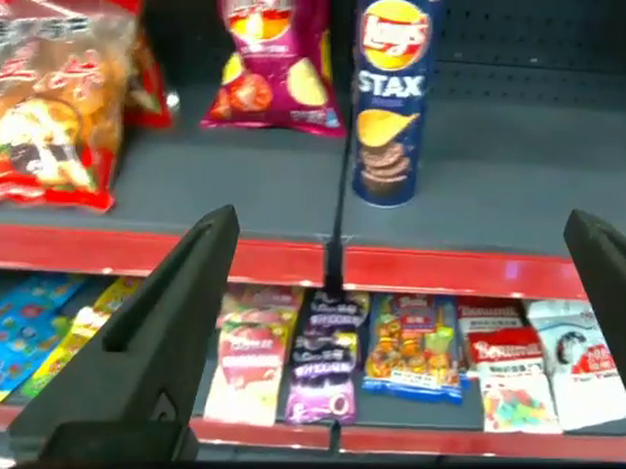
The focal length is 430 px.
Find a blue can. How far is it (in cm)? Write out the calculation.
Position in the image: (389, 106)
Edges: (355, 100), (424, 104)
Apparent span = √((424 − 355)² + (104 − 100)²) = 69 px
Physical span ≈ 5.7 cm
Distance from the camera = focal length × physical span / apparent span = 430 × 5.7 / 69 = 35.5 cm
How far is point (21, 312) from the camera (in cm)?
73.9
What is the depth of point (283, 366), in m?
0.71
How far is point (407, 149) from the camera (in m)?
0.38
